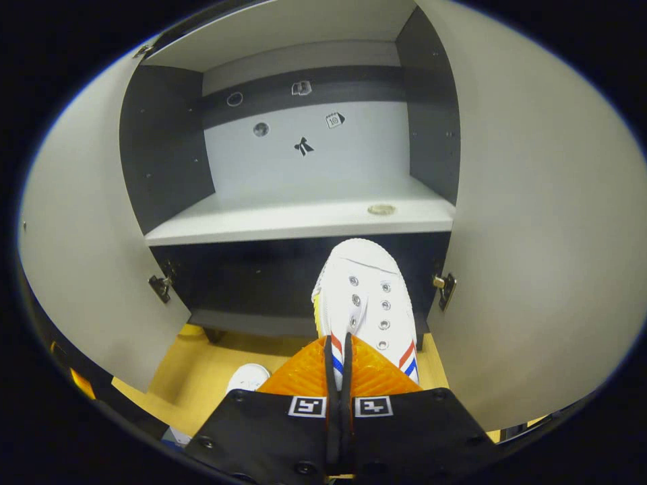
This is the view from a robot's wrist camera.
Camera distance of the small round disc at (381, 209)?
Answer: roughly 26.1 centimeters
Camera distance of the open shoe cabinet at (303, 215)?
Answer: roughly 26.4 centimeters
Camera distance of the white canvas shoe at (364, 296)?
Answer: roughly 15.2 centimeters
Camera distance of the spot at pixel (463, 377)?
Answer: roughly 15.9 centimeters
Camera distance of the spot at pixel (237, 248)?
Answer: roughly 55.0 centimeters
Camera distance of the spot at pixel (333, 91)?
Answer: roughly 35.9 centimeters
